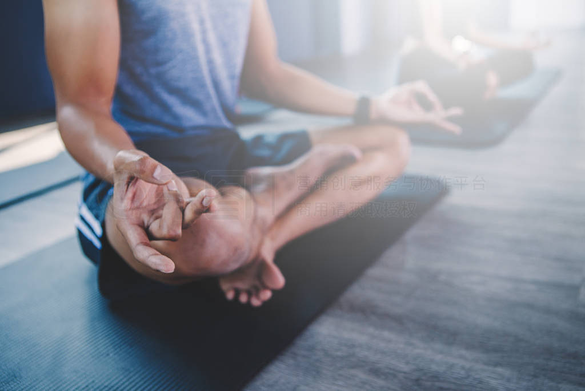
length the navy blue shorts please
Report lengths in centimeters. Leave out the unit.
Answer:
46.0
How far does the navy blue shorts lie from the point of view of this shot (centimeters)? Leave out the unit.
Answer:
107.6
